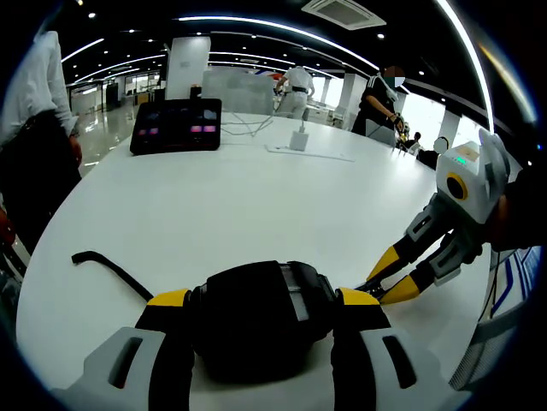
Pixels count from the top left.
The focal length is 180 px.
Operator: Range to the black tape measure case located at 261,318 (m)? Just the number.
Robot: 0.071
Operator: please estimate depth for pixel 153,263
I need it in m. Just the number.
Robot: 0.154
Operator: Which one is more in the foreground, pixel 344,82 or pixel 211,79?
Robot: pixel 211,79
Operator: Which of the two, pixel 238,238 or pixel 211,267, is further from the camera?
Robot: pixel 238,238
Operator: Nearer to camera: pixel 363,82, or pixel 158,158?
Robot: pixel 158,158
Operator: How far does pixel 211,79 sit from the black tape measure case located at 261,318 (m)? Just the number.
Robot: 1.153
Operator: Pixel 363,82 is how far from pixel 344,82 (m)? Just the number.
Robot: 0.643
